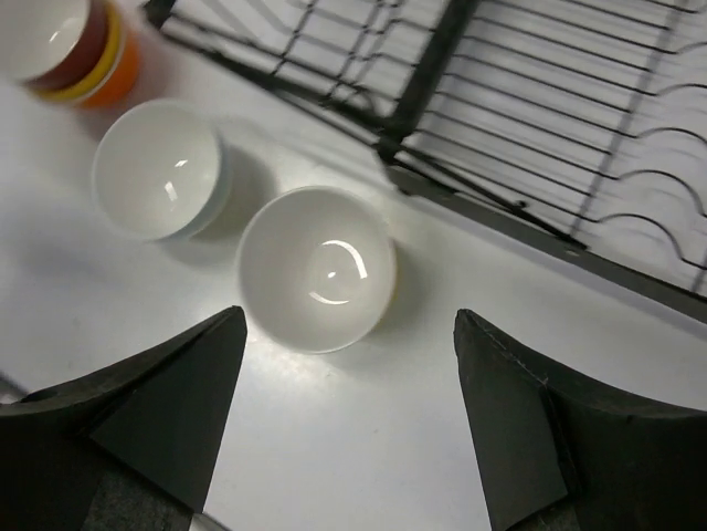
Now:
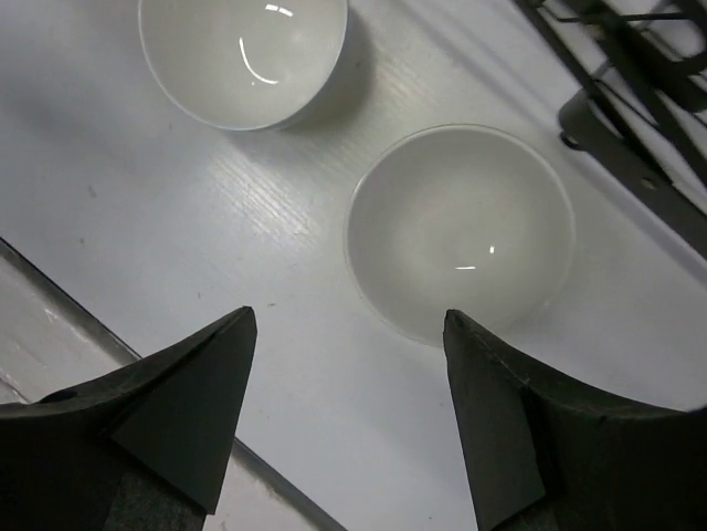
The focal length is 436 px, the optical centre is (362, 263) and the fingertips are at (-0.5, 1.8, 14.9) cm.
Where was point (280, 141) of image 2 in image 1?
[204, 248]
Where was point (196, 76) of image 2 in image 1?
[130, 212]
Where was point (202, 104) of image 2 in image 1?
[135, 227]
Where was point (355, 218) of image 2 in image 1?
[245, 274]
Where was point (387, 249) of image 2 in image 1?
[283, 296]
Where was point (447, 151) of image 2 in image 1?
[303, 212]
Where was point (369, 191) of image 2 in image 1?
[251, 250]
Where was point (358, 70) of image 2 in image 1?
[252, 186]
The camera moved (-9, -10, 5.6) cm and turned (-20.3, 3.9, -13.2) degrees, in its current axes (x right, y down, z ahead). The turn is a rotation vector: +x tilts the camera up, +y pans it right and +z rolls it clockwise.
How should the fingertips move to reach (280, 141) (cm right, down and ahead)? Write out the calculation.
Same point in image 1: (204, 248)
Lens distortion: small
Corrected for the turn = (204, 248) rotated by (20.3, -3.9, 13.2) degrees = (180, 37)
Parallax in y = 37 - 141 = -104 px
Pixels from centre = 37 - 263 = -226 px
Depth = (focal length · move down - pixels from centre · move ahead) / parallax = (436 · (-10) - (-226) · 5.6) / (-104) = (-4360 - (-1265.6)) / (-104) = -3094.4 / (-104) = 29.8 cm
Right of the camera = (x - centre x) · depth / focal length = (280 - 362) · 29.8 / 436 = -5.6 cm
Down from the camera = (y - centre y) · depth / focal length = (141 - 263) · 29.8 / 436 = -8.3 cm
From the fingertips = (right, down, depth) - fingertips = (-5.6, -8.3, 29.8) - (-0.5, 1.8, 14.9) = (-5.1, -10.1, 14.9) cm
Would the fingertips close on that exact spot? no
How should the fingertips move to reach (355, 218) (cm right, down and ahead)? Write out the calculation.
Same point in image 1: (245, 274)
Lens distortion: small
Corrected for the turn = (245, 274) rotated by (20.3, -3.9, 13.2) degrees = (223, 80)
Parallax in y = 80 - 218 = -138 px
Pixels from centre = 80 - 263 = -183 px
Depth = (focal length · move down - pixels from centre · move ahead) / parallax = (436 · (-10) - (-183) · 5.6) / (-138) = (-4360 - (-1024.8)) / (-138) = -3335.2 / (-138) = 24.2 cm
Right of the camera = (x - centre x) · depth / focal length = (355 - 362) · 24.2 / 436 = -0.4 cm
Down from the camera = (y - centre y) · depth / focal length = (218 - 263) · 24.2 / 436 = -2.5 cm
From the fingertips = (right, down, depth) - fingertips = (-0.4, -2.5, 24.2) - (-0.5, 1.8, 14.9) = (0.1, -4.3, 9.3) cm
Would the fingertips close on that exact spot? no
